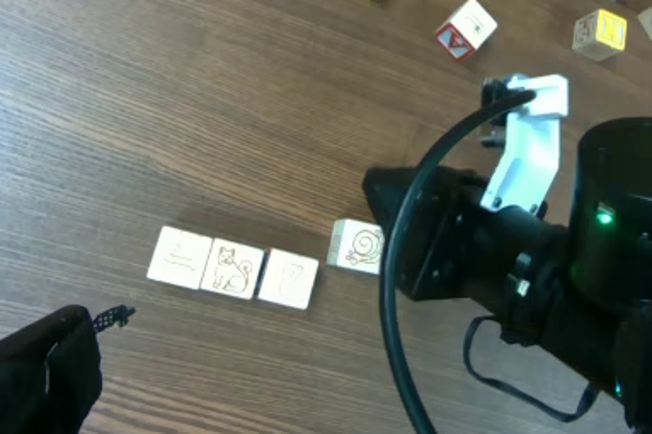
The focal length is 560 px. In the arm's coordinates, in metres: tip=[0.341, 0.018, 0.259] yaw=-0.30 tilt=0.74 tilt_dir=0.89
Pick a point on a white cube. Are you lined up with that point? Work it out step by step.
White cube: pixel (290, 273)
Where the gripper would land if lowered vertically: (231, 281)
Offset right in the picture ~ 0.034 m
Offset up in the picture ~ 0.005 m
Picture right, in the arm's axes = (cos(yaw), sin(yaw)) = (cos(-0.30), sin(-0.30)) = (0.955, -0.296)
Picture up, in the arm's axes = (-sin(yaw), cos(yaw)) = (0.296, 0.955)
Move = offset right * picture right + offset up * picture up = 0.034 * (0.955, -0.296) + 0.005 * (0.296, 0.955) = (0.034, -0.005) m
New position = tip + move = (0.341, 0.018) + (0.034, -0.005) = (0.375, 0.013) m
Length of the move = sqrt(0.034**2 + (-0.005)**2) = 0.034 m
Lined up (within 0.02 m)? 0.034 >= 0.02, so no
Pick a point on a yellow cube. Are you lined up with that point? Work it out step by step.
Yellow cube: pixel (600, 28)
Where the gripper would land if lowered vertically: (231, 281)
Offset right in the picture ~ 0.282 m
Offset up in the picture ~ 0.200 m
Picture right, in the arm's axes = (cos(yaw), sin(yaw)) = (cos(-0.30), sin(-0.30)) = (0.955, -0.296)
Picture up, in the arm's axes = (-sin(yaw), cos(yaw)) = (0.296, 0.955)
Move = offset right * picture right + offset up * picture up = 0.282 * (0.955, -0.296) + 0.200 * (0.296, 0.955) = (0.329, 0.108) m
New position = tip + move = (0.341, 0.018) + (0.329, 0.108) = (0.670, 0.126) m
Length of the move = sqrt(0.329**2 + 0.108**2) = 0.346 m
Lined up (within 0.02 m)? 0.346 >= 0.02, so no
